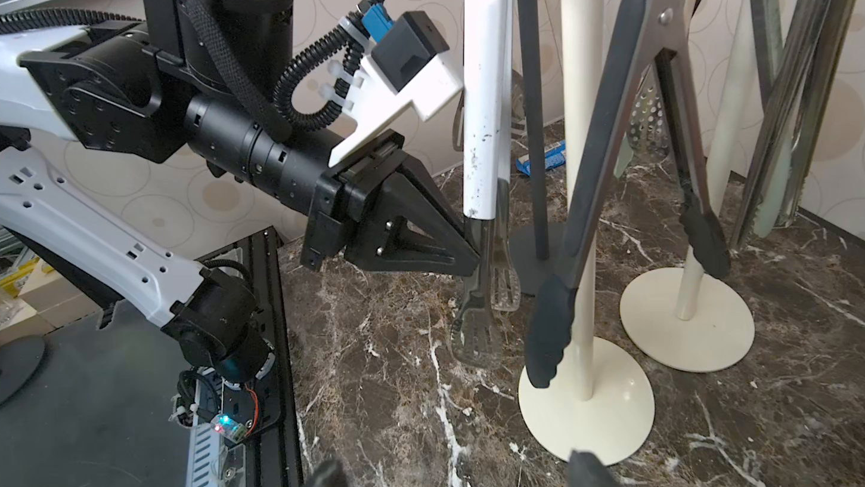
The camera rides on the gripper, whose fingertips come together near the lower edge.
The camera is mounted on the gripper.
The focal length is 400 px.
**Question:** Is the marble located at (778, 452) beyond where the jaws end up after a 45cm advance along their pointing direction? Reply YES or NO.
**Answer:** NO.

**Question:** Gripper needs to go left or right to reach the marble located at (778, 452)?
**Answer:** Right.

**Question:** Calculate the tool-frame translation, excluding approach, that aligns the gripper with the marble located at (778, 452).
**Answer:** Right 29.2cm / down 23.1cm.

